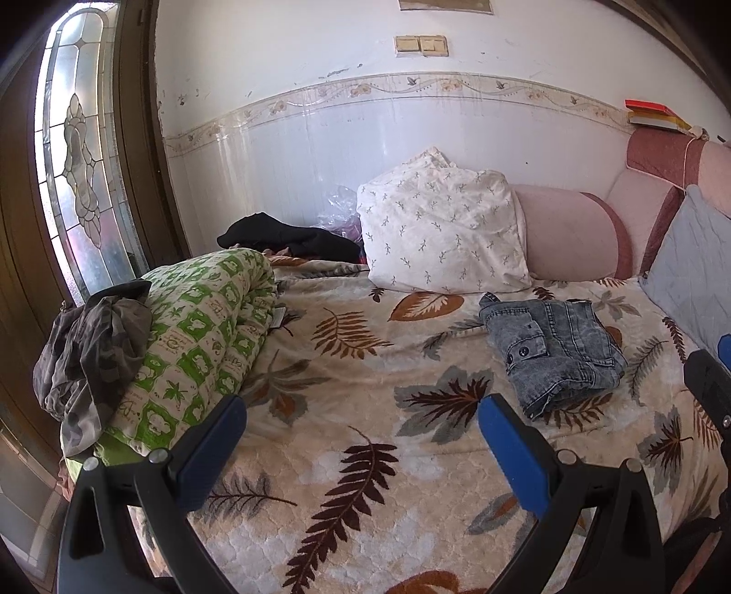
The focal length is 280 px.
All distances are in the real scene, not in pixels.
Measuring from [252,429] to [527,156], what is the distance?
1044mm

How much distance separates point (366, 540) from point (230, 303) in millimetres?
346

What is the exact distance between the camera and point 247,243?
73.2 centimetres

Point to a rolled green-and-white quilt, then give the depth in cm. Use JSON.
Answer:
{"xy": [200, 338], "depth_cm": 29.2}

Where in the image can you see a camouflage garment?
[92,352]

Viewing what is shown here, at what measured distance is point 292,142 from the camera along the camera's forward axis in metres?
0.825

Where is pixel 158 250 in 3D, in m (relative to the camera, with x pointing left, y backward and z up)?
(0.797, -0.877, 0.250)

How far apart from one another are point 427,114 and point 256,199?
2.273ft

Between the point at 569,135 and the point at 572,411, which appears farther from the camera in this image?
the point at 569,135

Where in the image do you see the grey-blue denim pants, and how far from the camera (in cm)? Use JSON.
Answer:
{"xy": [554, 352], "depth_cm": 31.9}

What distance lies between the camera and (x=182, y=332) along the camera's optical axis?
0.277 meters

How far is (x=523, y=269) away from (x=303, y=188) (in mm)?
759

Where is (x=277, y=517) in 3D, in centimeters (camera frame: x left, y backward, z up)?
(8.6, -22.5, -21.1)

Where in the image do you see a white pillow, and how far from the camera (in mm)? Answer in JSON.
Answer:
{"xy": [438, 228], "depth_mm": 557}

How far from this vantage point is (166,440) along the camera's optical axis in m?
0.195

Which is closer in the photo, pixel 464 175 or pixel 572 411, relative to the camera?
pixel 572 411

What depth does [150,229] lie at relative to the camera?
81.9 centimetres

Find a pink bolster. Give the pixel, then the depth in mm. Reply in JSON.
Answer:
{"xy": [567, 233], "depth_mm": 574}

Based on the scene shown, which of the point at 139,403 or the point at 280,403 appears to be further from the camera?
the point at 280,403

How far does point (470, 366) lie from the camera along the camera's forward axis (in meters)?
0.403

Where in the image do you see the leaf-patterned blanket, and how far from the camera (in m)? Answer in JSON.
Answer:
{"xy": [365, 479], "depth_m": 0.265}

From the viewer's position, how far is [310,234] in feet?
2.247

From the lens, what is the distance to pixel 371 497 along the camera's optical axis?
9.71 inches
